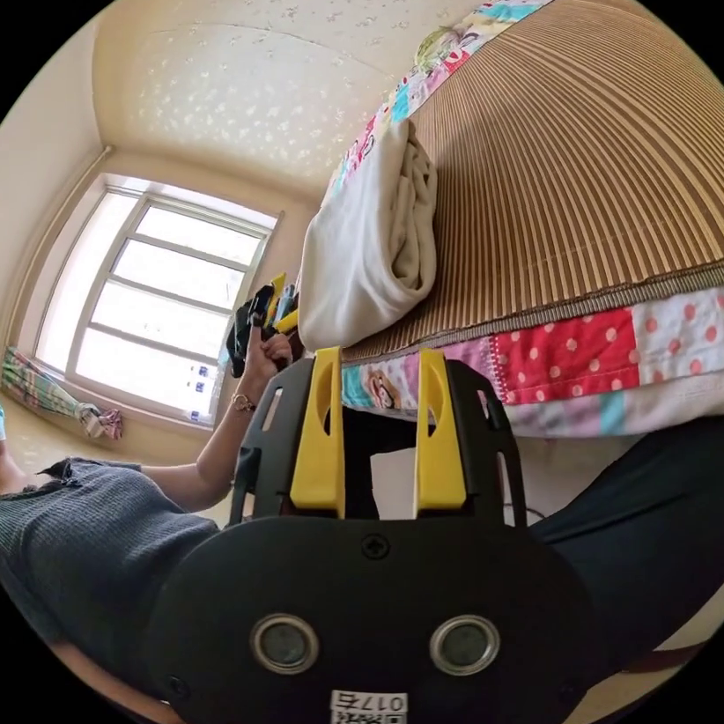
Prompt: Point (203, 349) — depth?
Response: 1.62 m

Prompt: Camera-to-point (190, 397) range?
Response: 1.50 m

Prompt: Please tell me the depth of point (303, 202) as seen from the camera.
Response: 1.92 m

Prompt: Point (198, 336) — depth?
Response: 1.62 m

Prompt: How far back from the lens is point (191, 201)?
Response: 1.61 m

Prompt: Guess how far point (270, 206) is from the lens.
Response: 1.80 m

